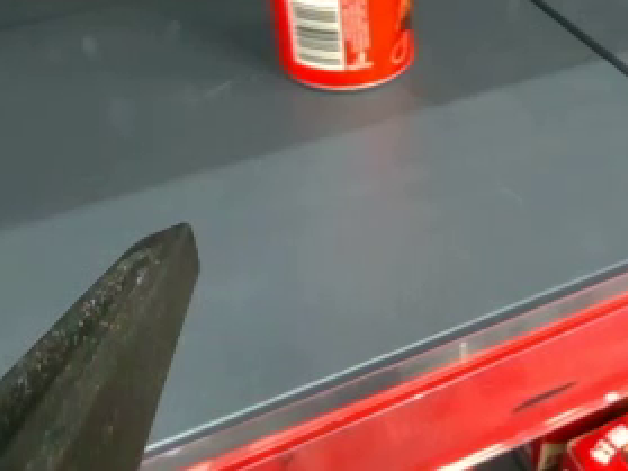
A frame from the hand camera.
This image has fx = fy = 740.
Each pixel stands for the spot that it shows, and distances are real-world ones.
Euclidean distance the spot at (557, 217) to the spot at (149, 167) = 6.6 inches
the spot at (597, 64) depth from viewpoint = 14.1 inches
the spot at (149, 167) depth from viewpoint = 12.9 inches
depth to the spot at (433, 134) = 12.9 inches
depth to the spot at (334, 280) = 10.6 inches
depth at the spot at (268, 116) = 13.7 inches
the spot at (557, 217) distance from lens = 11.1 inches
